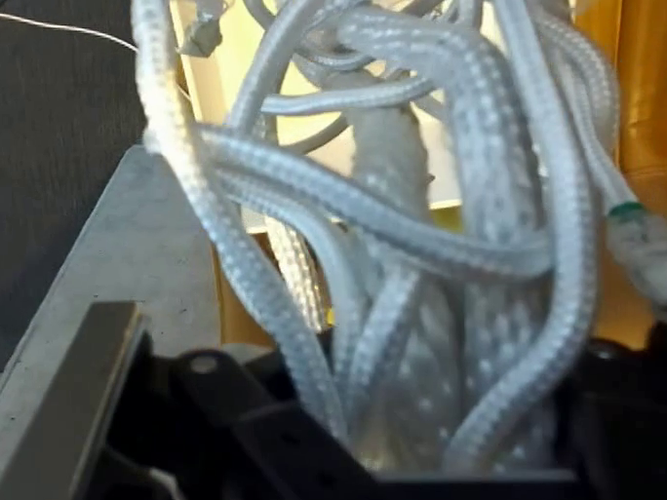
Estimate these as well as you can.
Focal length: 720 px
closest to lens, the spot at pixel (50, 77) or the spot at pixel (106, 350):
spot at pixel (106, 350)
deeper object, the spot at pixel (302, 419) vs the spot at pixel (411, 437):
spot at pixel (411, 437)
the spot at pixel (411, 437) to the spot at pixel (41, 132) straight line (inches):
57.8
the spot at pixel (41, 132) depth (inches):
56.6
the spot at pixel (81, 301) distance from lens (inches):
39.6
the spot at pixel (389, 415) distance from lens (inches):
5.5
